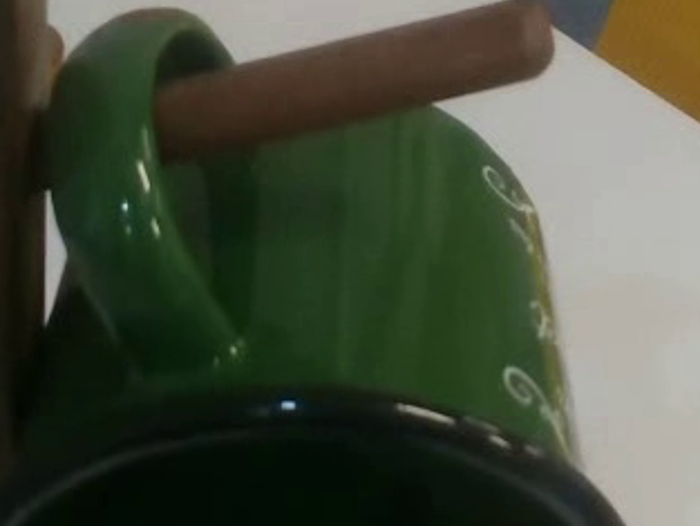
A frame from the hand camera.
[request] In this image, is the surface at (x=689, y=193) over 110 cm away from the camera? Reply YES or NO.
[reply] NO
